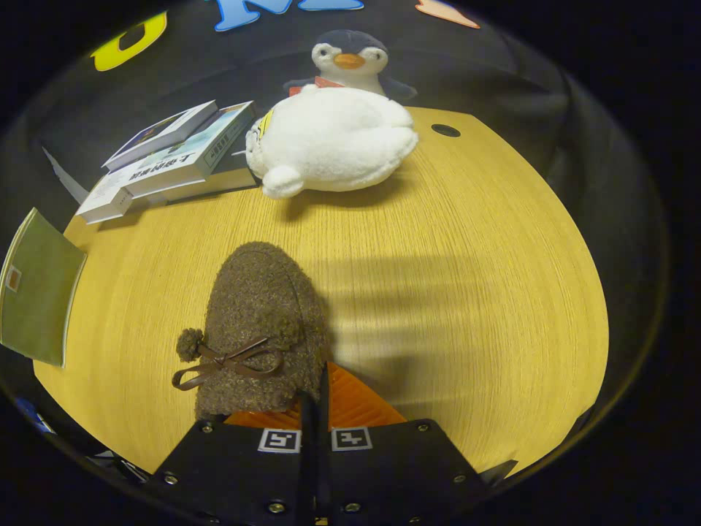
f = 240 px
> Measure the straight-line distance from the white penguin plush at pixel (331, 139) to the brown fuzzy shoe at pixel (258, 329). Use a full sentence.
The segment joining the white penguin plush at pixel (331, 139) and the brown fuzzy shoe at pixel (258, 329) has a length of 184 mm.
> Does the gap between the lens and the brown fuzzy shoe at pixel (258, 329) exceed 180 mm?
no
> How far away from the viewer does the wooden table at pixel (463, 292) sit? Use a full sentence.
From the look of it, the wooden table at pixel (463, 292) is 204 mm from the camera.
